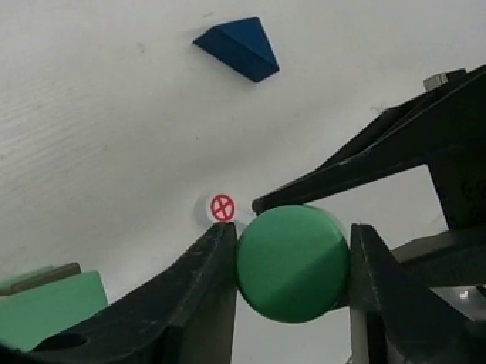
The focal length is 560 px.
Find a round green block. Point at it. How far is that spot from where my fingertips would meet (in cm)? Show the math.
Where the fingertips would meet: pixel (288, 263), depth ≈ 14.8 cm
Round green block: pixel (292, 249), depth ≈ 13.5 cm
Forward = object depth - fingertip depth = 13.5 - 14.8 = -1.3 cm
Right of the fingertips ≈ 0.2 cm
Down from the fingertips ≈ -0.6 cm
Distance = √(forward² + right² + down²) = √((-1.3)² + 0.2² + (-0.6)²) = 1.4 cm
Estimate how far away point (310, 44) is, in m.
0.46
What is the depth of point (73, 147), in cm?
31.3
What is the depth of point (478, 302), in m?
0.50
